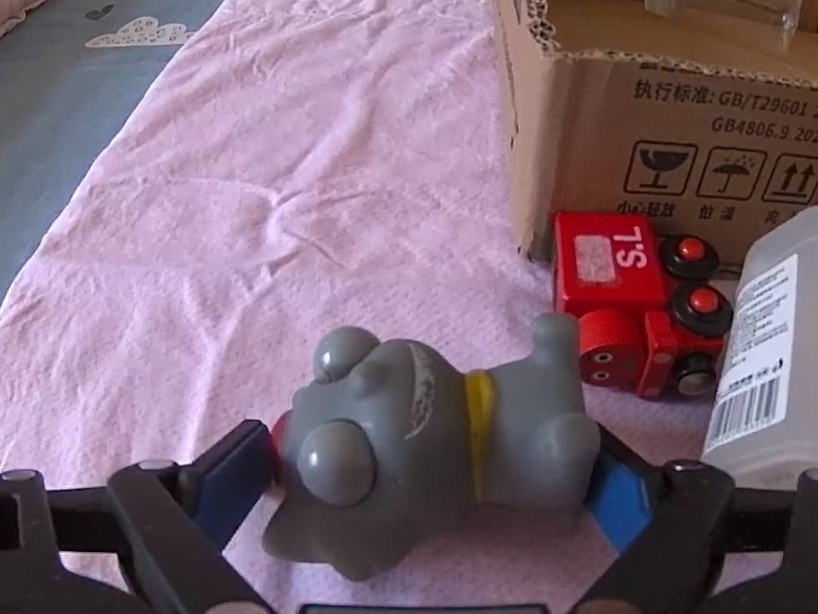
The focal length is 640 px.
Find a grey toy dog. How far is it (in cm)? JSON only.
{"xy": [389, 441], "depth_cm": 11.9}
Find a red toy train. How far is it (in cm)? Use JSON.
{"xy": [644, 304], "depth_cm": 16.1}
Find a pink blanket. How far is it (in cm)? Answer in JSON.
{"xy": [309, 173], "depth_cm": 24.2}
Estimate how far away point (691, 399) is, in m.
0.17
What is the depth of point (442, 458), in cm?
12.0
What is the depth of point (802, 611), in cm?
5.2
